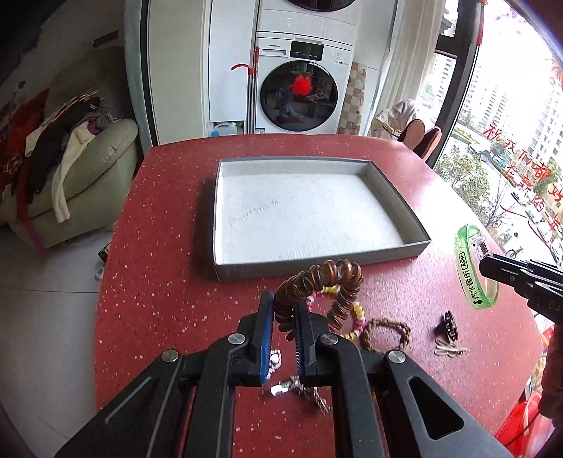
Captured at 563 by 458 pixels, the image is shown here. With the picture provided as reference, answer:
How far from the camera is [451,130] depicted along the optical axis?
0.900 meters

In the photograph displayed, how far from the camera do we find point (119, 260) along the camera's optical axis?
235 millimetres

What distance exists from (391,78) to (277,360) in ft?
4.967

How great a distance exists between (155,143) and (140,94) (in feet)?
0.977

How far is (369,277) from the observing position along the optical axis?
0.845 ft

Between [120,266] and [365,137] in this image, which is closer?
[120,266]

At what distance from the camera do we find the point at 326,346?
72 millimetres

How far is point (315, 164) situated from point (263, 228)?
0.571 feet

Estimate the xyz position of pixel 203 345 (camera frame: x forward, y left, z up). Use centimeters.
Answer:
(18.7, 7.9, -10.3)

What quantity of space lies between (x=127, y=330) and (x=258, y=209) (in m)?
0.238

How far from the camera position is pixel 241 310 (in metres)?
0.216

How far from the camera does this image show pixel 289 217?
0.999 ft

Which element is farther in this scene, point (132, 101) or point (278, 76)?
point (278, 76)

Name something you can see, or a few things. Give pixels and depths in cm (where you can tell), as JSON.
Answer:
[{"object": "braided brown bracelet", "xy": [387, 335]}, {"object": "red speckled table", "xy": [158, 282], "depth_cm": 22.5}, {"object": "coiled copper-brown hair tie", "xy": [318, 282]}, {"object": "bangle", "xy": [473, 271]}]

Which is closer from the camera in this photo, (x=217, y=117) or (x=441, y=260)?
(x=441, y=260)

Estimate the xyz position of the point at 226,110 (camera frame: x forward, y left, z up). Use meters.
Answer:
(1.155, 0.360, 0.816)

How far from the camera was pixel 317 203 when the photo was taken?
1.085 ft

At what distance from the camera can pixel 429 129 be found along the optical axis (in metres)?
0.858
